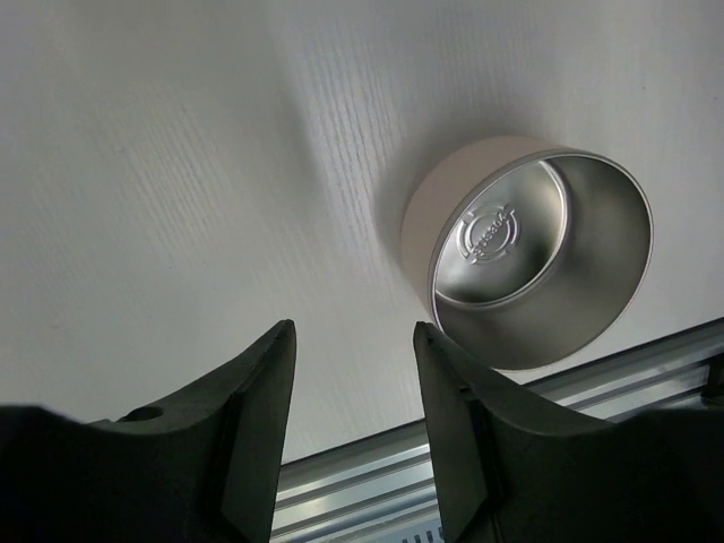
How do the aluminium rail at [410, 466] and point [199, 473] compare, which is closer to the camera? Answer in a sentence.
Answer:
It's point [199, 473].
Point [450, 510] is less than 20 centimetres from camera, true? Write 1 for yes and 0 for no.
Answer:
1
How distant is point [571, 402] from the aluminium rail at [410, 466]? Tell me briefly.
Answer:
Roughly 13.7 centimetres.
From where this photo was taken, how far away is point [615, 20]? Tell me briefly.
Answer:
About 22.8 centimetres.
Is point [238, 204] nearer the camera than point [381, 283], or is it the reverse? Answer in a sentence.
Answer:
That would be point [238, 204].
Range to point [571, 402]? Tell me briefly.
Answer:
Maybe 34.4 centimetres.
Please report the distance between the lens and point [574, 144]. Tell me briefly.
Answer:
Roughly 25.4 centimetres.
